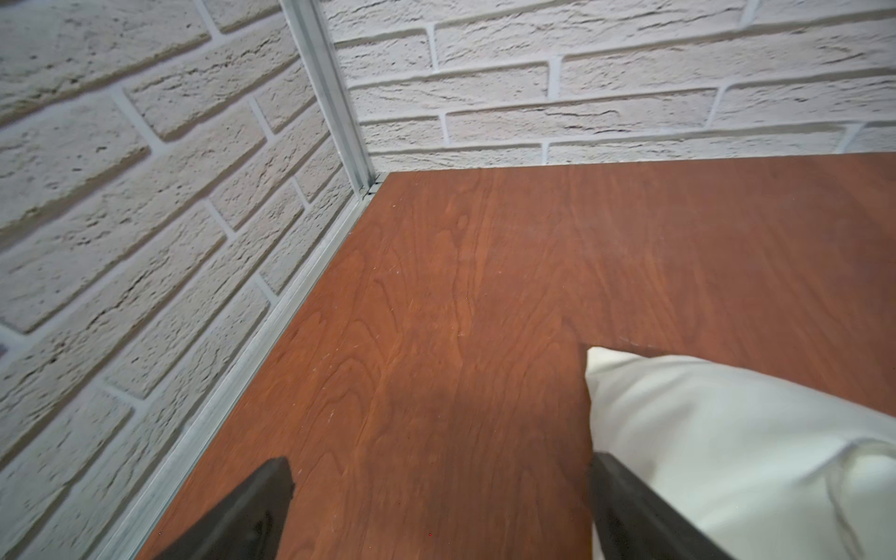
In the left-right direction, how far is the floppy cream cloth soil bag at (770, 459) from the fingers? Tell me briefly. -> Looks like 13.3 cm right.
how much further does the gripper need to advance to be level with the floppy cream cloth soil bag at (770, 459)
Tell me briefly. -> About 2.1 cm.
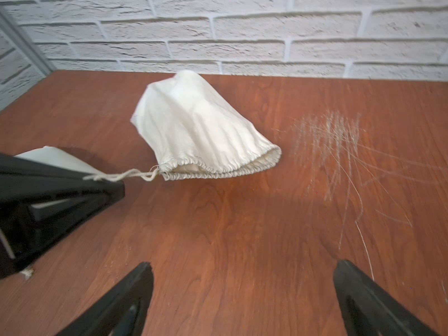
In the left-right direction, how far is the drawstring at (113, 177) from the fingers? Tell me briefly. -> Looks like 12.5 cm left.
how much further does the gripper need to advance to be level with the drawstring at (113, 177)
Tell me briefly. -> About 9.0 cm.
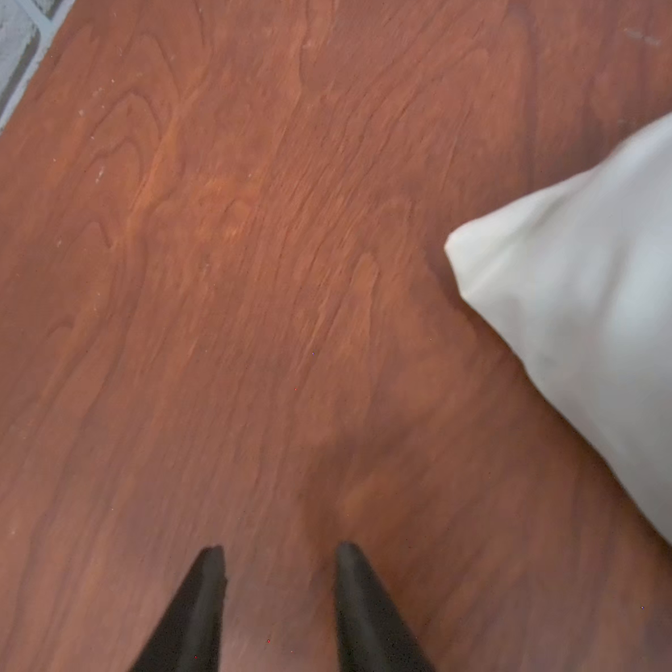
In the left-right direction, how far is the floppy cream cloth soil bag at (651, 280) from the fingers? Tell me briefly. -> Looks like 7.7 cm right.
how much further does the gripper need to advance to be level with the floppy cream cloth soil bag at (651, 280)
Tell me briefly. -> About 1.4 cm.
